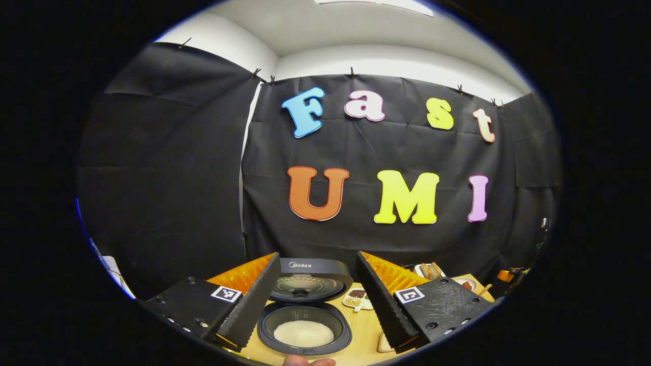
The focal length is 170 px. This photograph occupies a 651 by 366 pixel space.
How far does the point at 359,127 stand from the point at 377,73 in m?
0.54

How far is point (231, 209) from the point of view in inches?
31.29

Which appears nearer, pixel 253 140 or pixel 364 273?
pixel 364 273

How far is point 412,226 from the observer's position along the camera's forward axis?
742 millimetres

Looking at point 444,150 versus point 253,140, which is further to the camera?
point 253,140

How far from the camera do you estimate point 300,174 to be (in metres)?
0.85

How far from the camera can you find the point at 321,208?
0.82 m

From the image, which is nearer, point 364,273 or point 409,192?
point 364,273

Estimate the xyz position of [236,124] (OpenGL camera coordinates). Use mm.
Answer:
(-519, 398, -799)

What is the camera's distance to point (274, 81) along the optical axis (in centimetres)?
93.7

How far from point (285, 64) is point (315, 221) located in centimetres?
138.1

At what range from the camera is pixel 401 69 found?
2.646ft

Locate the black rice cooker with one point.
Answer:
[305,325]

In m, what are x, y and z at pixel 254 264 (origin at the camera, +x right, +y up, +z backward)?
(-0.060, -0.077, -0.113)

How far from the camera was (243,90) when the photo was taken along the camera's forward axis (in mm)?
785

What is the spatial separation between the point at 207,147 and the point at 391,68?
133.1 centimetres

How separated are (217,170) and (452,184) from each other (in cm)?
129.2

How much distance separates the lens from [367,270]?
0.358 ft
